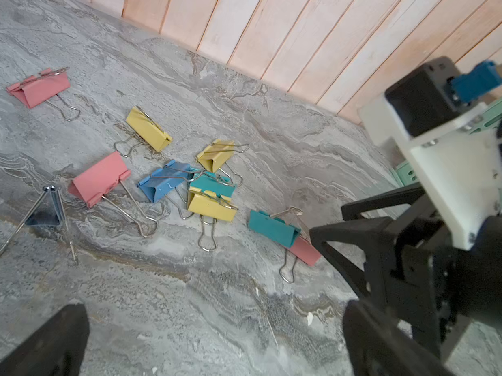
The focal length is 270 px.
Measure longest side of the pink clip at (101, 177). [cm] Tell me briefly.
Probably 5.0 cm.
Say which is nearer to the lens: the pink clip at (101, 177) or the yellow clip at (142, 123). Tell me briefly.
Closer: the pink clip
